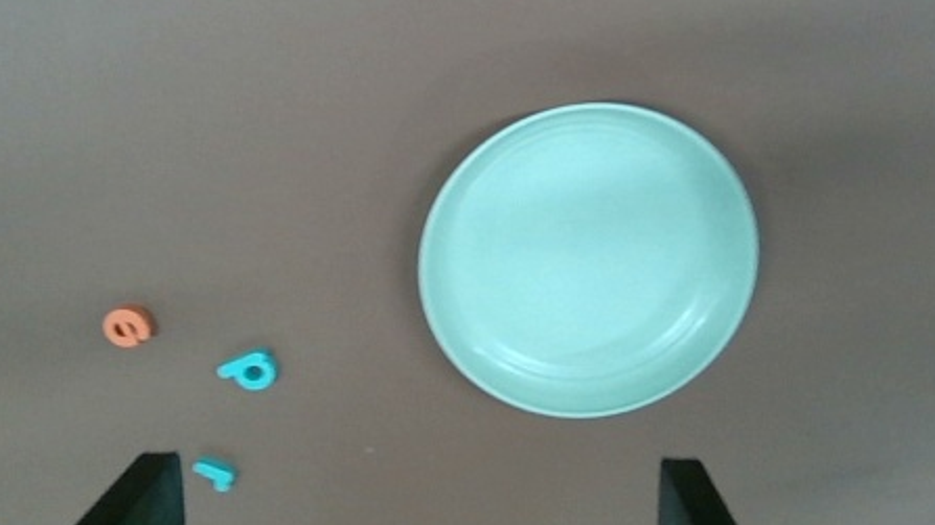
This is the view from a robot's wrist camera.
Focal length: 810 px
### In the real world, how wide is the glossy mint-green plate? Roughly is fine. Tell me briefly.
Roughly 199 mm.

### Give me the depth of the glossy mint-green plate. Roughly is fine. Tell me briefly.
Roughly 494 mm.

